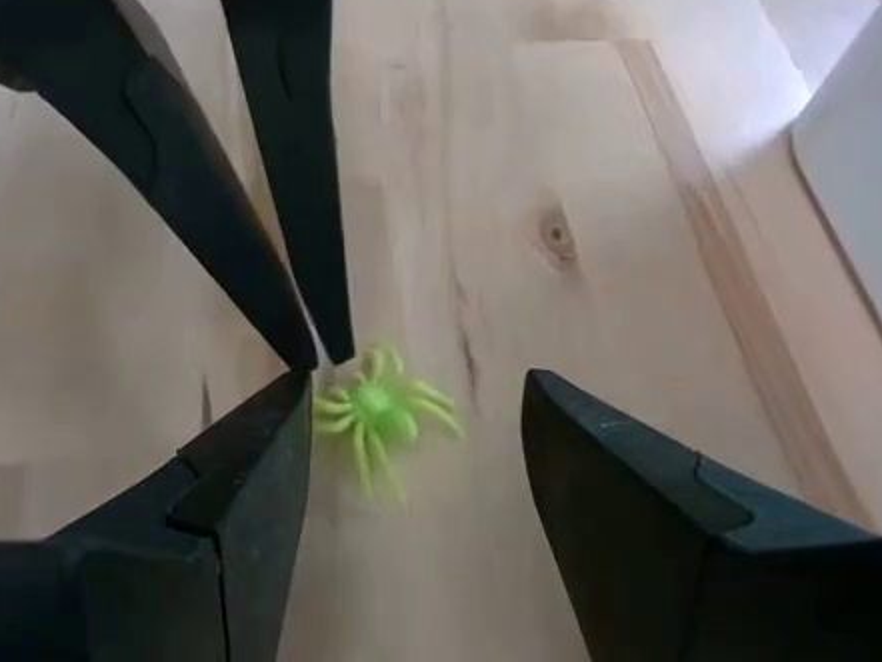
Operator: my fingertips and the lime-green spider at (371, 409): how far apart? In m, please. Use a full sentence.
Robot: Right now, the lime-green spider at (371, 409) is 0.024 meters from the gripper tips.
